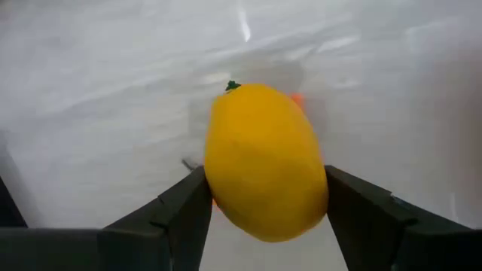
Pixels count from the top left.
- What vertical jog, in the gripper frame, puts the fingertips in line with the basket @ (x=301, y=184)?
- No basket in this image
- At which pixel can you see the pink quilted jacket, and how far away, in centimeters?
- No pink quilted jacket in this image
